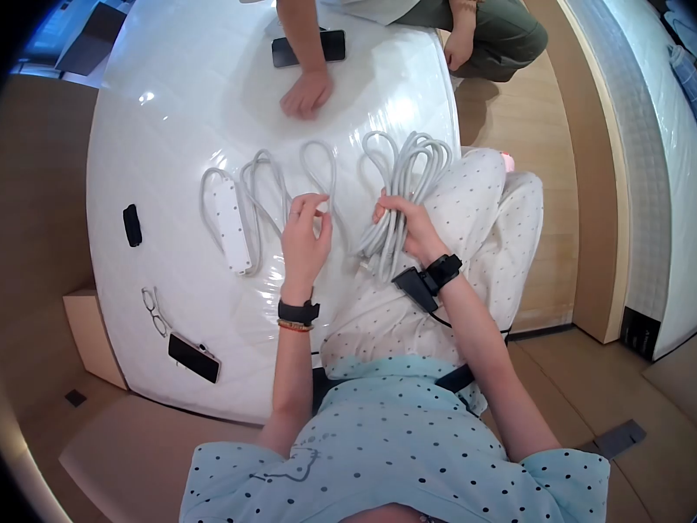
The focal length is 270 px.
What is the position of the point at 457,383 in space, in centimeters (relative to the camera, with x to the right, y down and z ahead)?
(15.6, 17.6, 33.4)

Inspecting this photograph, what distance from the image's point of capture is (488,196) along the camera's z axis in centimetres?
39.5

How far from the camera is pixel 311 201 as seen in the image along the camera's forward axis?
368 millimetres

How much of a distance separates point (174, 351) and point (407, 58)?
0.898 meters

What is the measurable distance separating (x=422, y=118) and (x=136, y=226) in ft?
2.456

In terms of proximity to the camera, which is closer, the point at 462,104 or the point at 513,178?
the point at 513,178

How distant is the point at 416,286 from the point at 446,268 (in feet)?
0.170

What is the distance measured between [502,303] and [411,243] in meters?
0.199

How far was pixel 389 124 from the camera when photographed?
0.439 metres

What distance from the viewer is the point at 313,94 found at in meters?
0.434

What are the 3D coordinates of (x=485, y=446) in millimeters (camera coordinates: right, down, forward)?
(130, 179, 189)

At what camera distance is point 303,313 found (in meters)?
0.368

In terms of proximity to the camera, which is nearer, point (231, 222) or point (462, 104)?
point (231, 222)

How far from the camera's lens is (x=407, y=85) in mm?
426

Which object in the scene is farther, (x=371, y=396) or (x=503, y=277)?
(x=503, y=277)

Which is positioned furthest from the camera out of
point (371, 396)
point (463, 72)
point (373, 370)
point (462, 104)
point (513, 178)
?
point (462, 104)

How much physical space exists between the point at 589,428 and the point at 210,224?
1.049 metres

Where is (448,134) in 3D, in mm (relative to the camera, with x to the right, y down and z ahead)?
(185, -243, 442)

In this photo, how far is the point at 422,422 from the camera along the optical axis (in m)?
0.219

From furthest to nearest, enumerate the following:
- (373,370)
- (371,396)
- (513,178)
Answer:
1. (513,178)
2. (373,370)
3. (371,396)

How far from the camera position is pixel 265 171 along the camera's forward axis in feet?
1.573

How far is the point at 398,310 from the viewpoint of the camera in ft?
1.339

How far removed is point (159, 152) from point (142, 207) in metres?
0.153
